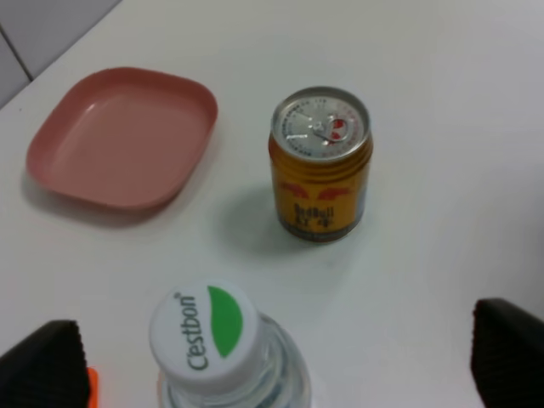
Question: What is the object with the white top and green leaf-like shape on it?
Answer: It is a Cestbon bottle with its cap facing up toward the camera.

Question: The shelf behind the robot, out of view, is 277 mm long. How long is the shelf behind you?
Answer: 277 mm

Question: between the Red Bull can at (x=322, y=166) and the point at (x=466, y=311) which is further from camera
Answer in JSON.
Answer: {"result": "point at (x=466, y=311)"}

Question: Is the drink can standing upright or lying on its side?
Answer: Standing upright

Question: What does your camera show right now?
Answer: A pale tabletop holds a pinkish-red dish, a gold drink can and a white-capped bottle, with dark gripper fingers at the lower edges.

